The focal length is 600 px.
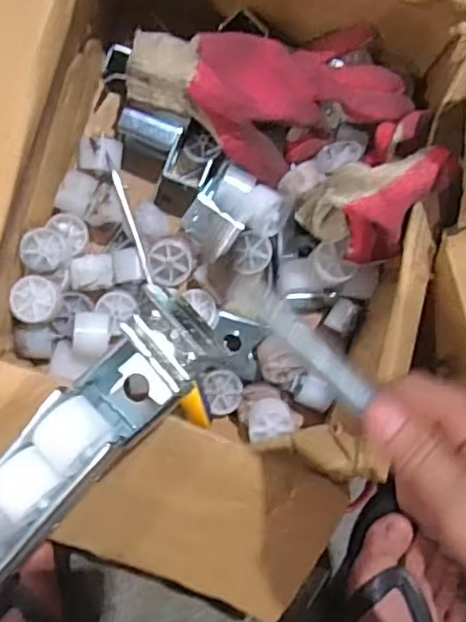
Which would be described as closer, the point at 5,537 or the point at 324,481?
the point at 5,537

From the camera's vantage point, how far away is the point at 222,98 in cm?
43.4

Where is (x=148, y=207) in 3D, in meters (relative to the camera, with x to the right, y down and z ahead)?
(-0.071, -0.087, 0.501)

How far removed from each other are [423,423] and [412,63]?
0.338 metres

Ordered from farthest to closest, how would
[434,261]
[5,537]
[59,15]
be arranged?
[434,261] > [59,15] > [5,537]

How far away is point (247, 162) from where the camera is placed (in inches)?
18.13

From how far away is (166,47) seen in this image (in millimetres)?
438

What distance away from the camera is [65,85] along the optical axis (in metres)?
0.450

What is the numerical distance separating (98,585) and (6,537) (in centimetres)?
22.7

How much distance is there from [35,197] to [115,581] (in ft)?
1.056

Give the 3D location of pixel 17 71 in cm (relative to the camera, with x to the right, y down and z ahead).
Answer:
(-13.8, -15.3, 37.1)

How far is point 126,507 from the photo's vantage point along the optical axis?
16.83 inches

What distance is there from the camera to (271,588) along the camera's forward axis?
432mm

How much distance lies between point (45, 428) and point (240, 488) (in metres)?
0.155

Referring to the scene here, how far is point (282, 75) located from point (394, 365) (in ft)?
0.722

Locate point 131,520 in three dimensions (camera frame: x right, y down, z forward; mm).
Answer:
(-73, 150, 431)

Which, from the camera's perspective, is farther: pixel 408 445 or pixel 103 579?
pixel 103 579

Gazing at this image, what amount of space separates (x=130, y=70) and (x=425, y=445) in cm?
33.6

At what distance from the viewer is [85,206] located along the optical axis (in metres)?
0.471

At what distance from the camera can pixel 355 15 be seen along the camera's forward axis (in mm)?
463

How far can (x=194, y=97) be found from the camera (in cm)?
43.5

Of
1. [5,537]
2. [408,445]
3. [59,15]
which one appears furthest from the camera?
[59,15]

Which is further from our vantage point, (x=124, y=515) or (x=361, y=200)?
(x=124, y=515)
